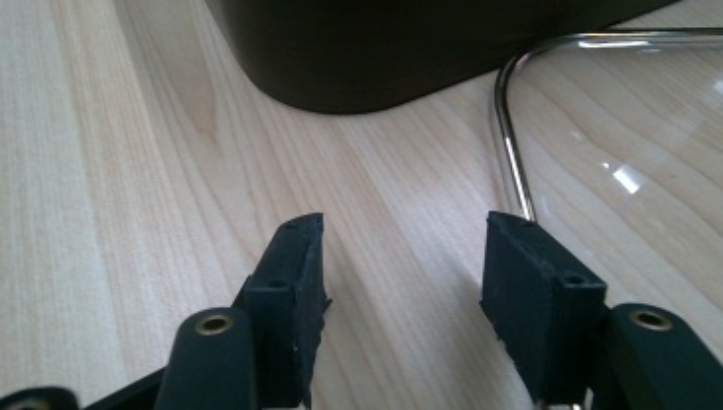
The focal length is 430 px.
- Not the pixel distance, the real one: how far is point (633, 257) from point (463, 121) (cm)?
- 6.3 centimeters
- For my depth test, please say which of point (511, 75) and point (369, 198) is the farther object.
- Point (511, 75)
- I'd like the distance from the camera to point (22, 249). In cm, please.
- 11.8 centimeters
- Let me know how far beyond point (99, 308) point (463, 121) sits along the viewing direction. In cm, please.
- 3.2 centimeters
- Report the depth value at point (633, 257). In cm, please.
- 11.2 centimeters
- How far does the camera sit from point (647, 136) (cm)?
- 13.5 centimeters
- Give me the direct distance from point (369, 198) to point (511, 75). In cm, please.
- 7.1 centimeters
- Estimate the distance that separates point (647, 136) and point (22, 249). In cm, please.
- 18.8 centimeters
